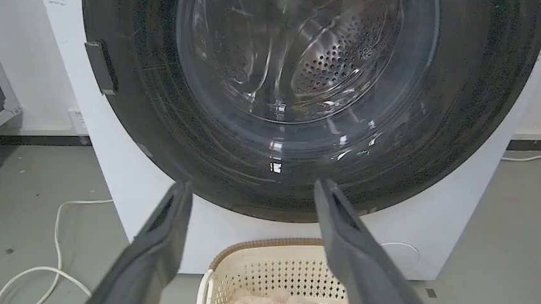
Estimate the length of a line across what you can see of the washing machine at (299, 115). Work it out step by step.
Physical span ≈ 59.8 cm
Edge pixels: (83, 115), (520, 115)
Span in pixels = 520 - 83 = 437 px
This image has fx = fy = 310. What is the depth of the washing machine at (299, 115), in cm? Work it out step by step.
Depth = focal length * physical span / span in pixels = 310 * 59.8 / 437 = 42.4 cm
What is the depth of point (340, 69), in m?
0.419
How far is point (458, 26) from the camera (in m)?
0.323
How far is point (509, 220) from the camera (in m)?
0.799
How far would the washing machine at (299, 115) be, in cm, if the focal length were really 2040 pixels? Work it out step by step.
Depth = focal length * physical span / span in pixels = 2040 * 59.8 / 437 = 279.2 cm
